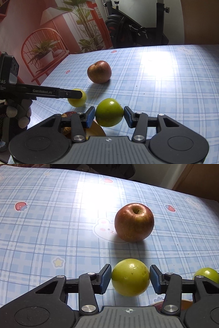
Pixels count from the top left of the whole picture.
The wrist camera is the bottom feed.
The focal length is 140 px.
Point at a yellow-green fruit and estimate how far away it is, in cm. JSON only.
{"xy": [130, 277], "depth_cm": 14.1}
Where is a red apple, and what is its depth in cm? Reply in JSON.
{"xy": [134, 222], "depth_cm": 20.2}
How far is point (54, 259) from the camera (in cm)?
17.8
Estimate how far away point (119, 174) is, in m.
0.921
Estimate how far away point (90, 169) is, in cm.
104.7
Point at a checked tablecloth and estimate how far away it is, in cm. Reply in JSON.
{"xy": [39, 223], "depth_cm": 20.2}
